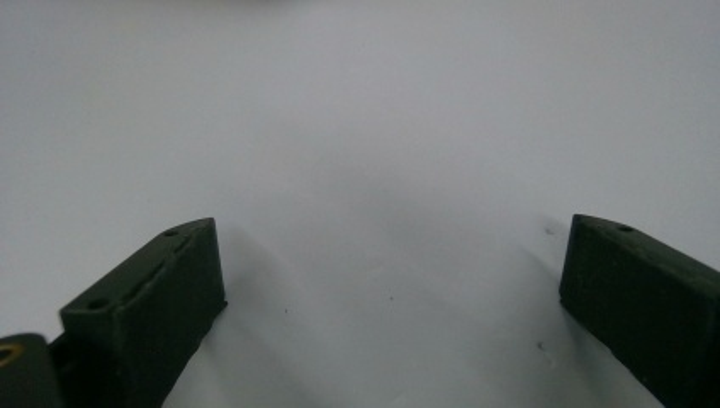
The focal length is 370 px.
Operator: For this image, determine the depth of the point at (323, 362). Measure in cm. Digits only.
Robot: 9
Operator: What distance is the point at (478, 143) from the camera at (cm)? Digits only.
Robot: 12
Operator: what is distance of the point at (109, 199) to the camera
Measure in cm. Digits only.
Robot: 11
